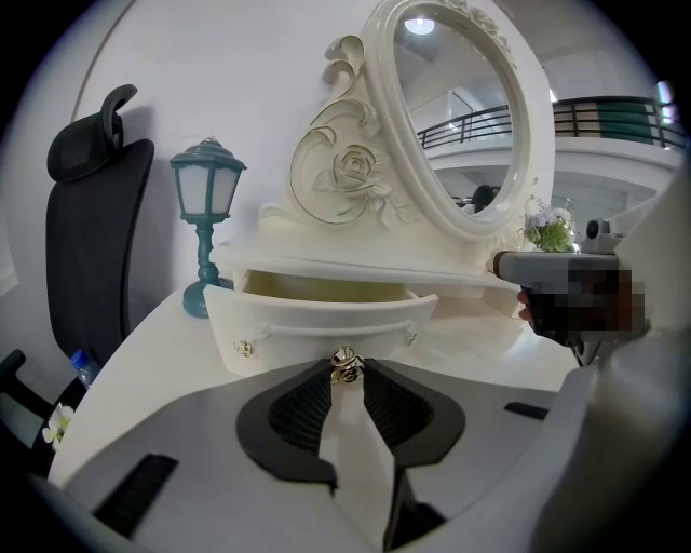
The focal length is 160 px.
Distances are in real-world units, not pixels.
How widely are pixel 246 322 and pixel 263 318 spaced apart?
13mm

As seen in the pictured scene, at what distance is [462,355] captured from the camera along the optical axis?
17.5 centimetres

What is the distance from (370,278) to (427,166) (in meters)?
0.223

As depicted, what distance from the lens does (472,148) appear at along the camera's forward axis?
2390mm

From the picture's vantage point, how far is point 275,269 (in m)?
0.104

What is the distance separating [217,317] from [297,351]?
0.060 meters

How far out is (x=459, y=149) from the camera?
2.661 meters

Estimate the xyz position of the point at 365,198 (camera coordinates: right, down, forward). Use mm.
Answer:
(30, -114, 220)

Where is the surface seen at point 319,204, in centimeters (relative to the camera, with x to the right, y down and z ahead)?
(-3.5, -9.9, 20.9)

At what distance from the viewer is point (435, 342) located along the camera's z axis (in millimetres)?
196

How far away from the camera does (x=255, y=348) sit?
0.098m

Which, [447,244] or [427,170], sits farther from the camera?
[447,244]

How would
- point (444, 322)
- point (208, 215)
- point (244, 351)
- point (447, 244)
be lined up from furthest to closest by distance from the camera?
point (447, 244) → point (444, 322) → point (208, 215) → point (244, 351)

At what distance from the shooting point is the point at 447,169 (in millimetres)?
2974

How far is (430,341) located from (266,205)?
288 mm

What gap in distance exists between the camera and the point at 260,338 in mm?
96

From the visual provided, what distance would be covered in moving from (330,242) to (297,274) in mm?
135

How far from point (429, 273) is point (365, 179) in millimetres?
145

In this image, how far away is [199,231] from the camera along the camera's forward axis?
5.31 inches

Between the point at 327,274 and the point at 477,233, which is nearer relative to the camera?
the point at 327,274

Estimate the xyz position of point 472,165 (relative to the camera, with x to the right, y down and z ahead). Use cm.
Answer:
(262.7, -229.2, 244.2)

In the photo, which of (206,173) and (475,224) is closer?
(206,173)

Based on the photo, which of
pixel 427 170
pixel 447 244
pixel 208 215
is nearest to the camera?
pixel 208 215
